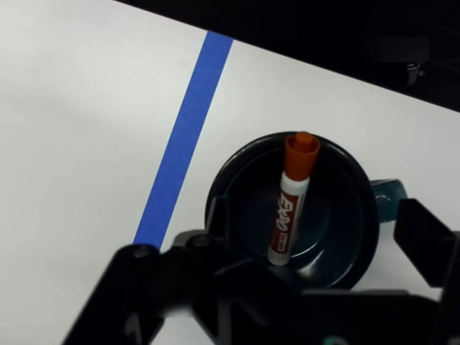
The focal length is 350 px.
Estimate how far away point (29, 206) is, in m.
0.303
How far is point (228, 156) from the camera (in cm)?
30.0
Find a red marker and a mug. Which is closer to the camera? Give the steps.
Red marker: pixel (303, 144), depth ≈ 19.1 cm
Mug: pixel (350, 201), depth ≈ 22.7 cm
Comparison: 19.1 < 22.7
Closer to the camera: red marker
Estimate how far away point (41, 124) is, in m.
0.305
